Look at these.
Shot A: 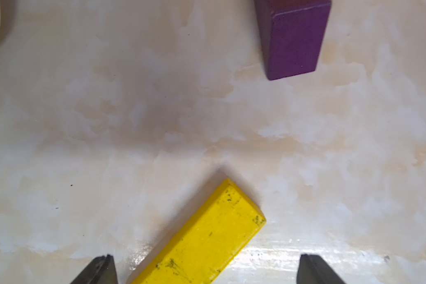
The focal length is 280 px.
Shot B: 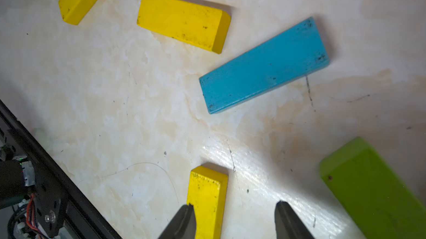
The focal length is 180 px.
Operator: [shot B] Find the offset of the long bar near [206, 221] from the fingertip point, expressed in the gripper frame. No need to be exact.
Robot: left by 2cm; down by 5cm; forward by 3cm
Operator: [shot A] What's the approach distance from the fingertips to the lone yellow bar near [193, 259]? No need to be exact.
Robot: ~4cm
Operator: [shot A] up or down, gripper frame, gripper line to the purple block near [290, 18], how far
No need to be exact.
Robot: up by 7cm
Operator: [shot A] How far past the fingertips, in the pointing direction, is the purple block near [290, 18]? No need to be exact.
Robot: ~7cm
